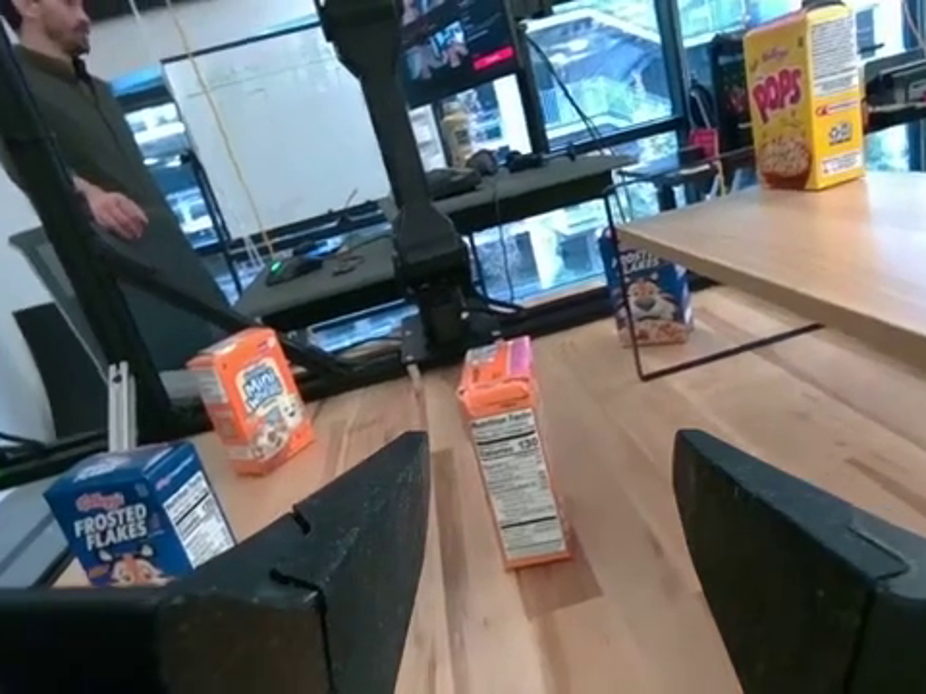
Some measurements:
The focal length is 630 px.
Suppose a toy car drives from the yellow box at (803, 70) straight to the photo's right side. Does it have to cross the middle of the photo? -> No
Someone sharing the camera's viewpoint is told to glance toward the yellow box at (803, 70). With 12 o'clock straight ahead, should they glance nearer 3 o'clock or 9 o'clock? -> 3 o'clock
